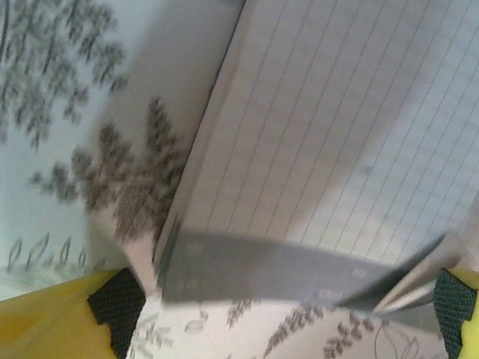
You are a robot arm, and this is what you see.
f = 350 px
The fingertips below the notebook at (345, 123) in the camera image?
yep
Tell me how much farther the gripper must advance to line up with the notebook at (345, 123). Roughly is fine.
roughly 2 cm
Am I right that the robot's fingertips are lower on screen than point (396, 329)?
nope
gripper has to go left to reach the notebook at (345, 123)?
nope
